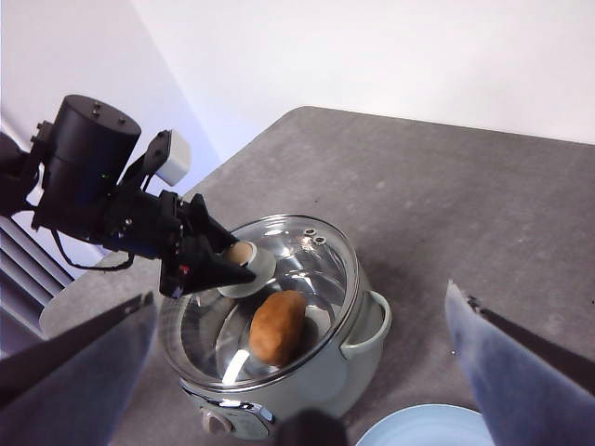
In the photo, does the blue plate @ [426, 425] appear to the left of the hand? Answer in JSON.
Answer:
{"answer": false}
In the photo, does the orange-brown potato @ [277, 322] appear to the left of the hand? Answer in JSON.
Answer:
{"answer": true}
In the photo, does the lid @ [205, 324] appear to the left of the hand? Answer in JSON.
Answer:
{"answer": true}
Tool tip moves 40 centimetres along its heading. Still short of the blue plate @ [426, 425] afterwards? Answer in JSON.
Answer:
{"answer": false}
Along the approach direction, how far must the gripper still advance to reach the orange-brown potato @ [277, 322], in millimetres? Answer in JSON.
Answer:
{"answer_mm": 289}
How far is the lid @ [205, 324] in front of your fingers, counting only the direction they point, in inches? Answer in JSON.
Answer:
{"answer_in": 12.8}
